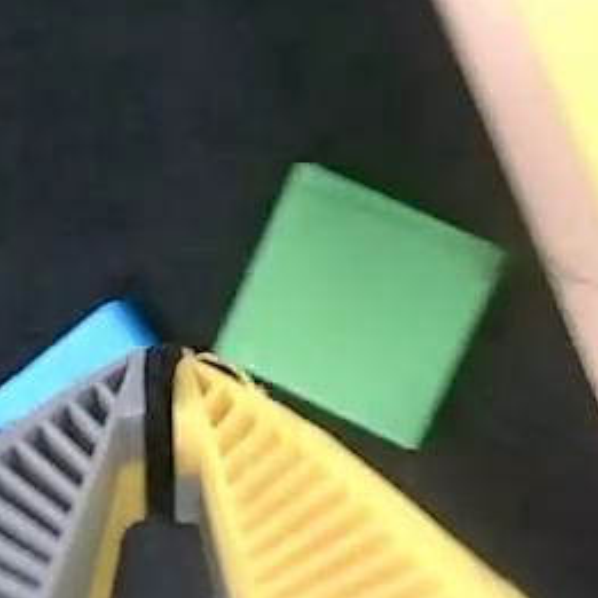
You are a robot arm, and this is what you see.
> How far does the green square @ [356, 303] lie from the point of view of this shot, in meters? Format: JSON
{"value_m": 0.165}
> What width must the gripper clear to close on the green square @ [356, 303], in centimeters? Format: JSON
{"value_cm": 3.6}
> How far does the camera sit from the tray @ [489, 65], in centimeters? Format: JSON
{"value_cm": 16.4}
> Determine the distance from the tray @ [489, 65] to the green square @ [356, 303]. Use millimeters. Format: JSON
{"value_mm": 43}
